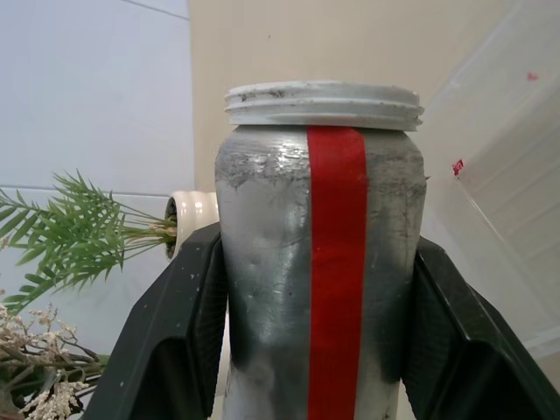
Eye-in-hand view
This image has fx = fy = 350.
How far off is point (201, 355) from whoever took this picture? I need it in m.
0.063 m.
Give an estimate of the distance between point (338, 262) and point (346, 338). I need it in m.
0.016 m.
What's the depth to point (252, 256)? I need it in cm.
6.8 cm.
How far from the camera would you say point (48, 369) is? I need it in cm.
24.4 cm.
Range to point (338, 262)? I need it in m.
0.064 m.
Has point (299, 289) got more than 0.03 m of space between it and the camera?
Yes.
